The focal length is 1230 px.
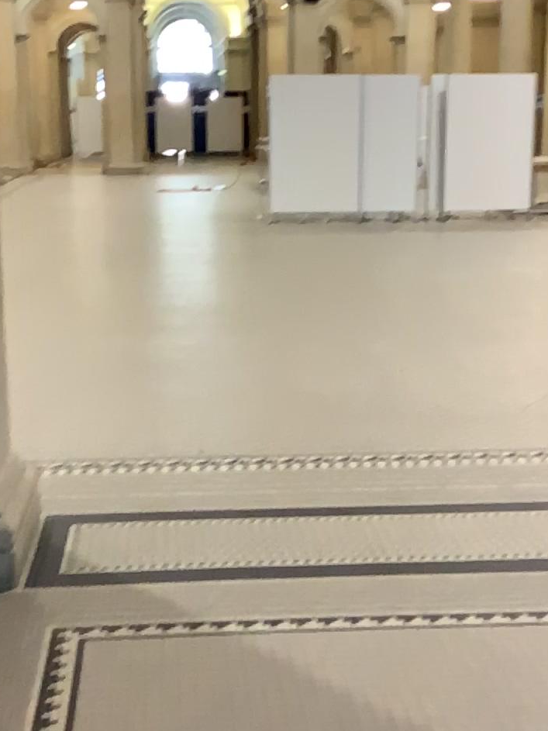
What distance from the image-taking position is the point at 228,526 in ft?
14.7

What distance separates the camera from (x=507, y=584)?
3987mm

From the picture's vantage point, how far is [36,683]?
329cm

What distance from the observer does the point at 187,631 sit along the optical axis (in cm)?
364

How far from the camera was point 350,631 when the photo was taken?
3.64 m

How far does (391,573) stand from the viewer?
409cm

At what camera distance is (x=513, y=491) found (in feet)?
15.9
